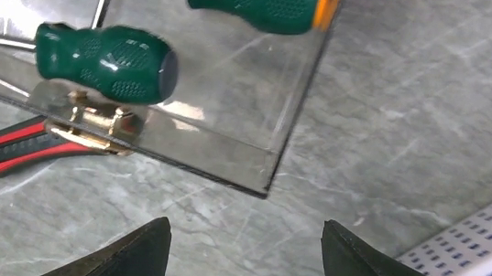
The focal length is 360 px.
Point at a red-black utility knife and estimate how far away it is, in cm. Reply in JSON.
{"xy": [26, 143], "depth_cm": 26.2}
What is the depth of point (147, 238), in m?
0.121
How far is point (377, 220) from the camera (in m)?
0.279
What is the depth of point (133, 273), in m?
0.108
